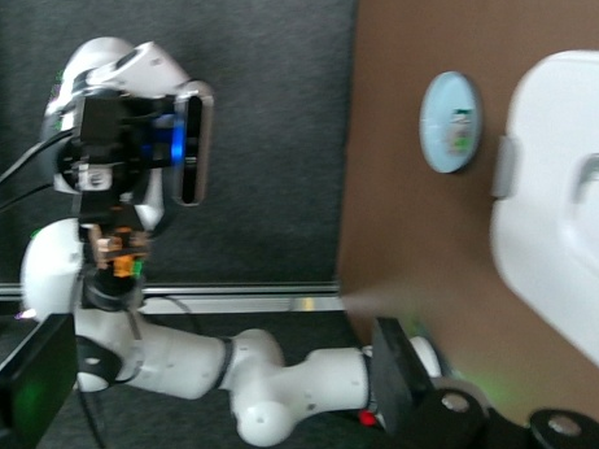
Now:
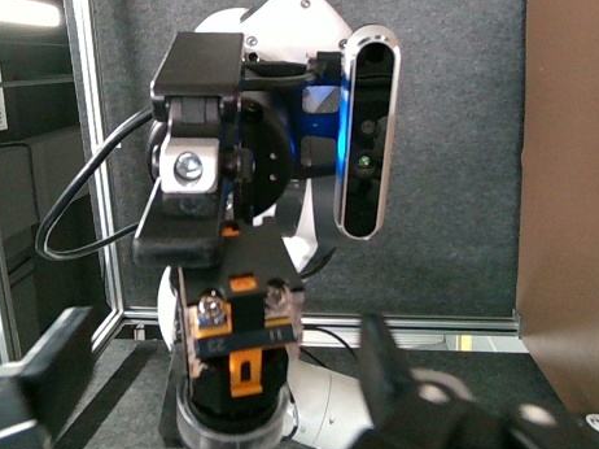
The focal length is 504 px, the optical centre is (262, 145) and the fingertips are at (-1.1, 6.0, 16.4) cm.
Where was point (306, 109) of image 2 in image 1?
[157, 126]
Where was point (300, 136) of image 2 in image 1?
[153, 142]
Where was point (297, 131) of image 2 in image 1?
[151, 140]
